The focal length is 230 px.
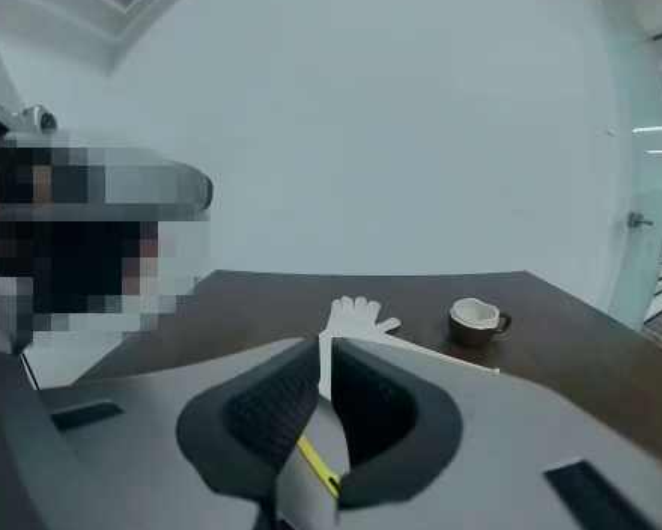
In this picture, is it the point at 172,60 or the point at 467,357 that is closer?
the point at 467,357

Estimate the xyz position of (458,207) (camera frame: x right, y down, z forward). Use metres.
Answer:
(0.452, -0.191, 0.730)

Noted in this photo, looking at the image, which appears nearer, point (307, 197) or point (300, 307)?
point (300, 307)

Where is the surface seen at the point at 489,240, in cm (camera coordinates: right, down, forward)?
(60.4, -7.4, 77.1)

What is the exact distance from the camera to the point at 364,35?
526 mm

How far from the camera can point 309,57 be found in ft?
1.827

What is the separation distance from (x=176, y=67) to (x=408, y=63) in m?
0.857

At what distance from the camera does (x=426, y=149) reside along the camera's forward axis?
2.184 ft

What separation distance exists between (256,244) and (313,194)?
0.889 feet

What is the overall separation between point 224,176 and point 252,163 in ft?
0.363

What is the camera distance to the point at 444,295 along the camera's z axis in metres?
0.661

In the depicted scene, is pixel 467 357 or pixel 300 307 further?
pixel 300 307

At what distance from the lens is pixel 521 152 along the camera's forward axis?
66.0 cm

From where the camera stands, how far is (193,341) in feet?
1.424

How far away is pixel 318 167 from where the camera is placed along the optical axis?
69.1cm

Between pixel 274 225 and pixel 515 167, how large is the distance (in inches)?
36.55

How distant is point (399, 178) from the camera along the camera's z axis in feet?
2.295

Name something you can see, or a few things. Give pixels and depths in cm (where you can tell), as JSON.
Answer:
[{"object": "yellow strip", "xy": [316, 461]}, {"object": "white work glove", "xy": [357, 318], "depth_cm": 56.5}, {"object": "small dark cup", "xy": [477, 319]}]
